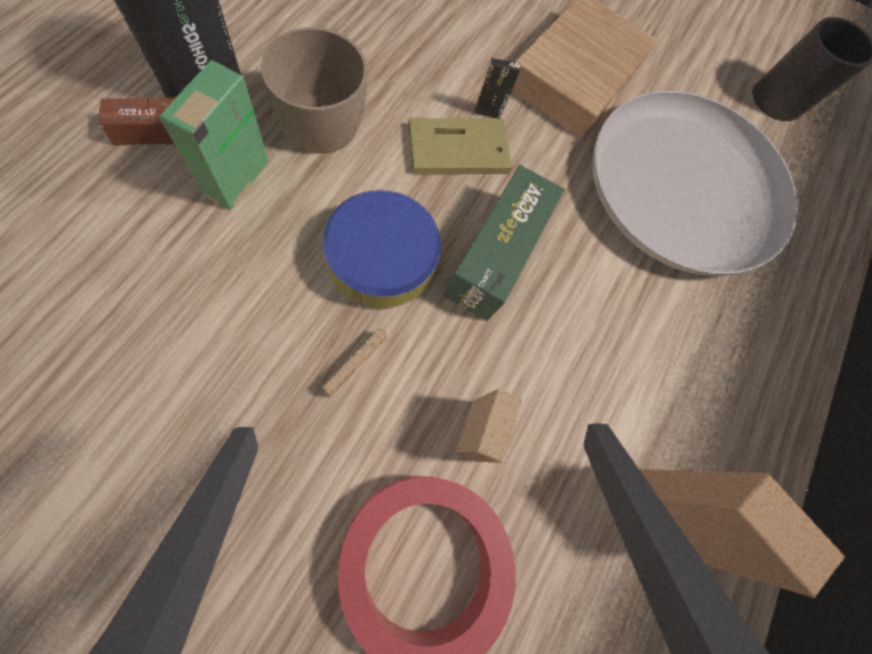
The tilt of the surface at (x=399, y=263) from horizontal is 0°.
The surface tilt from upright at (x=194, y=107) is 90°.
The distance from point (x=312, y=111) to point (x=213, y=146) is 7.4 centimeters.
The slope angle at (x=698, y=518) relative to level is 90°.
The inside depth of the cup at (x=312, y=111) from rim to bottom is 5.3 centimeters.
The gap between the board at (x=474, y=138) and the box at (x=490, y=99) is 0.7 centimeters.
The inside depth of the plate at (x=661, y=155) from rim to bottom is 1.7 centimeters.
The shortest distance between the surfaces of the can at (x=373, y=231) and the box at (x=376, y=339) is 1.8 centimeters.
